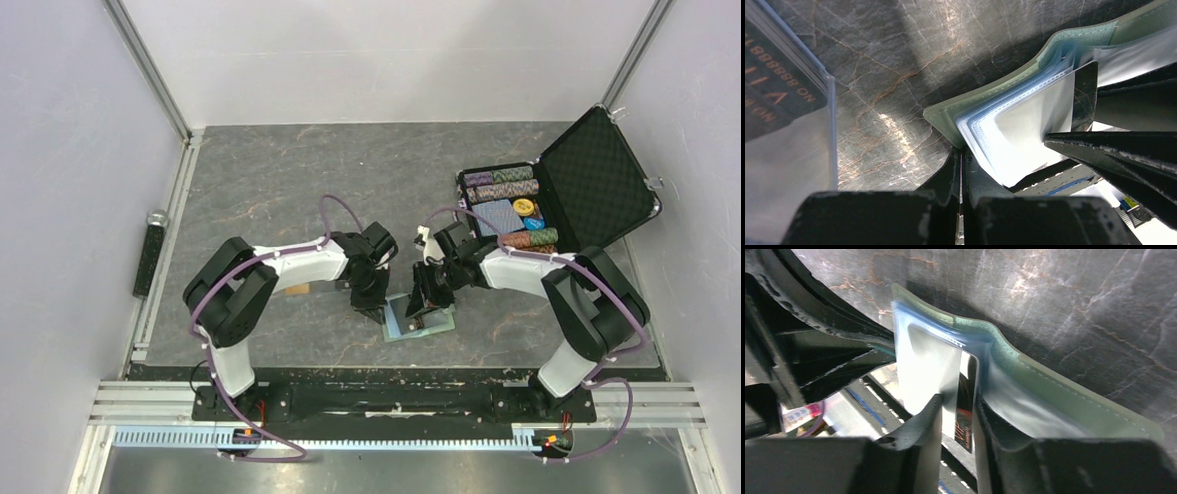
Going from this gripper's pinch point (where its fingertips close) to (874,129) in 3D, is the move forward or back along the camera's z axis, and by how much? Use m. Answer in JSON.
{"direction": "back", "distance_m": 0.040}

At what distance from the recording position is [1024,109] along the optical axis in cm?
12.7

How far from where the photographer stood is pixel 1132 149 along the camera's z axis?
9.2cm

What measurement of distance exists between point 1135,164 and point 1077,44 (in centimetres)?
6.5

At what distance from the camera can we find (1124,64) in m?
0.13

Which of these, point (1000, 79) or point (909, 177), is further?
point (909, 177)

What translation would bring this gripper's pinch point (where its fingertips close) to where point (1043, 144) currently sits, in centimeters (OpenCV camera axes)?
(5.7, -0.4, 0.5)

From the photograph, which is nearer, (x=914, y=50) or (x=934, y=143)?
(x=914, y=50)

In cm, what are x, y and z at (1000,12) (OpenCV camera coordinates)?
(1.4, -4.4, 8.8)

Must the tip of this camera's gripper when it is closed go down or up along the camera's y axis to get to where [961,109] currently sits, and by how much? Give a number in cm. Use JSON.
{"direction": "up", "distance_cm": 2.6}

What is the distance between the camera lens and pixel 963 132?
128 millimetres

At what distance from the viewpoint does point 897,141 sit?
0.12 metres

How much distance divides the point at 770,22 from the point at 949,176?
0.251 ft

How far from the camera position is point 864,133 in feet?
0.36

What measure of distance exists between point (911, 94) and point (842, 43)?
3.5cm

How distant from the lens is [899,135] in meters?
0.12

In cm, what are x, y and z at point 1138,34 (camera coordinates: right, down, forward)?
(9.7, -4.9, 12.2)

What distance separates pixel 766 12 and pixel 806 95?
2.4 centimetres

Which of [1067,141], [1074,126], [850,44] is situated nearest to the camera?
[850,44]

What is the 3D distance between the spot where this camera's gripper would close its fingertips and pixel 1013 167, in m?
0.04

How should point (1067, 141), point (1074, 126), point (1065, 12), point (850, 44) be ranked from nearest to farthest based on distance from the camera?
point (850, 44) < point (1065, 12) < point (1067, 141) < point (1074, 126)

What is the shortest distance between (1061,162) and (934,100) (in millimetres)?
204

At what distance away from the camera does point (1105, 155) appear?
0.356ft

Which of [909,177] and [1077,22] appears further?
[909,177]

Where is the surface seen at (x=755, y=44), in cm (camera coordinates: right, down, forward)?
(-5.4, -2.0, 5.6)

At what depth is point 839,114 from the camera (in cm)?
9.6
